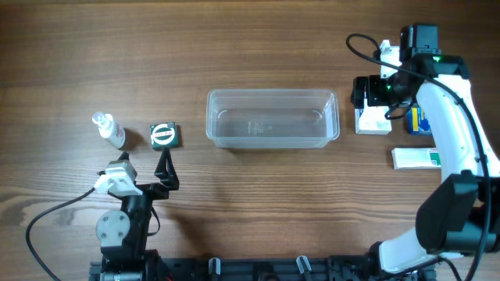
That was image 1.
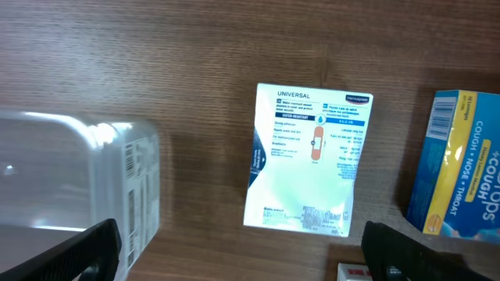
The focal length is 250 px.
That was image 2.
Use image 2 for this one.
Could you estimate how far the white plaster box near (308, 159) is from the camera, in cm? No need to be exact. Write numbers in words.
Eighteen centimetres.
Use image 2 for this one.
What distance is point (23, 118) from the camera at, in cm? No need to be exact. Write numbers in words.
Twenty-three centimetres.
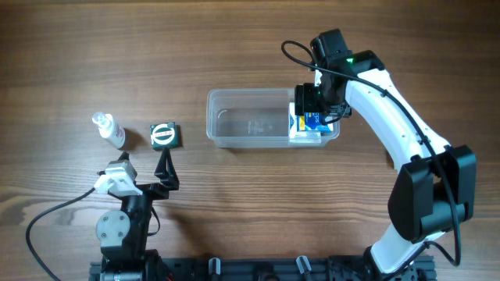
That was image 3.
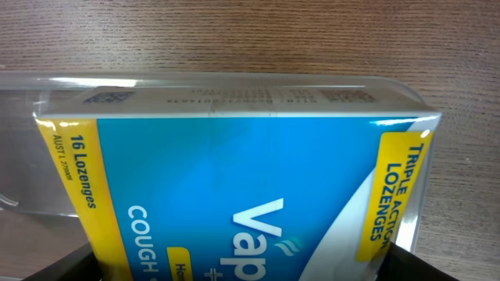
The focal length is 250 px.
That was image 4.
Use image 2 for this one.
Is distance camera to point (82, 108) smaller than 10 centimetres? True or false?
False.
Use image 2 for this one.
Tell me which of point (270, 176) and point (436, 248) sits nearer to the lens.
Point (270, 176).
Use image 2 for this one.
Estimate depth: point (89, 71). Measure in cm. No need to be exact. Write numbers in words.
Twenty-two centimetres.
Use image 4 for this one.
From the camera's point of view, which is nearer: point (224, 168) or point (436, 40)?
Point (224, 168).
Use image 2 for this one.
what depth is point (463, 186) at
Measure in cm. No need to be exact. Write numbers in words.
Nineteen centimetres.
